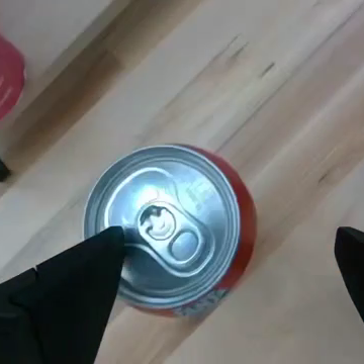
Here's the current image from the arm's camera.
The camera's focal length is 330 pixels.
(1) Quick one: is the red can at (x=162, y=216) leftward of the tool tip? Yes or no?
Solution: Yes.
